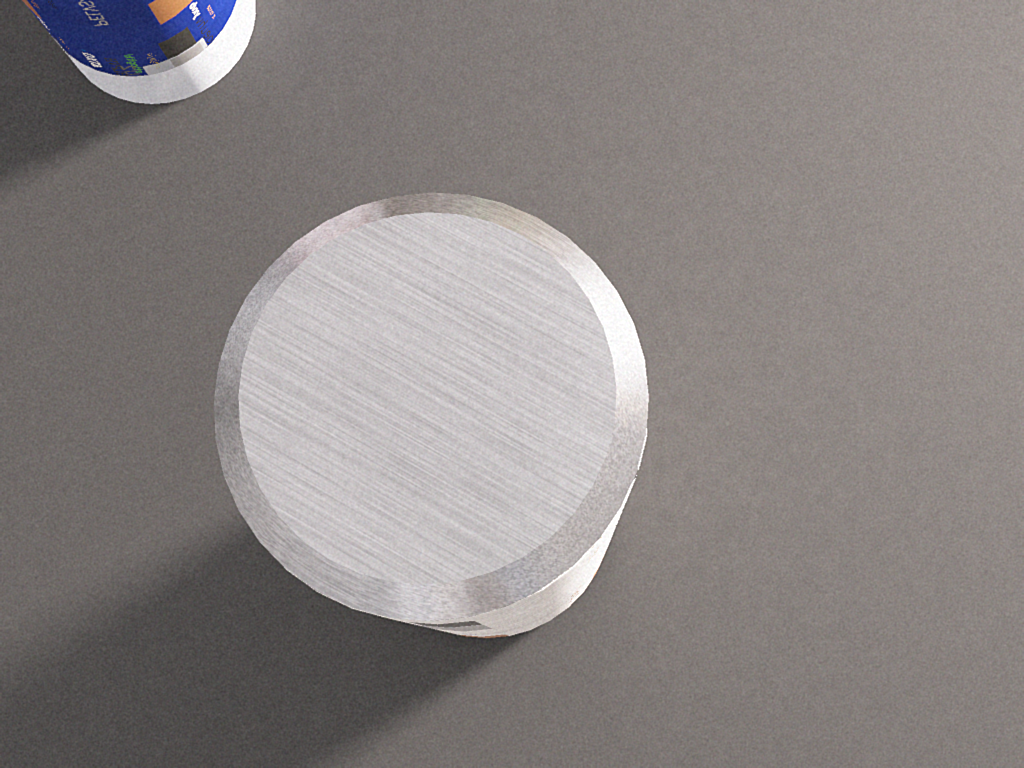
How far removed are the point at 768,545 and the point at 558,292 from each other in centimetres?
14.3

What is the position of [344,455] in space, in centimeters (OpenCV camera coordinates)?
(-2.0, 0.8, 15.5)

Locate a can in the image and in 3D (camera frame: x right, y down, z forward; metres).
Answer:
(434, 413), at (-0.009, 0.003, 0.156)

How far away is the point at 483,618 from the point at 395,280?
4.4cm

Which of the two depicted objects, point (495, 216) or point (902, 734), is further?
point (902, 734)

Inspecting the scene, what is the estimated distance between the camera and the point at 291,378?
0.515 feet

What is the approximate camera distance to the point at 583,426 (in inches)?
6.09

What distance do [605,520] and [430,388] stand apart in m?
0.026

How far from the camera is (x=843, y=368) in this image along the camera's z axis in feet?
0.955

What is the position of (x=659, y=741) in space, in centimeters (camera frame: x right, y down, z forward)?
(3.1, 7.5, 27.6)

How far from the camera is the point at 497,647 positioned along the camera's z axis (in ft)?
0.923

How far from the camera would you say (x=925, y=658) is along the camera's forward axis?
0.278 m

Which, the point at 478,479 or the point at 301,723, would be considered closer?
the point at 478,479

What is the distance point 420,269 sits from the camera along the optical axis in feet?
0.523

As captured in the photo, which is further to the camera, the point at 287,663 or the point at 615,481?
the point at 287,663

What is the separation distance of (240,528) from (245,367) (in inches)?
5.44

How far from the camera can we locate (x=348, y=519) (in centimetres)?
15.3

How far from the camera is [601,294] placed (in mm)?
160
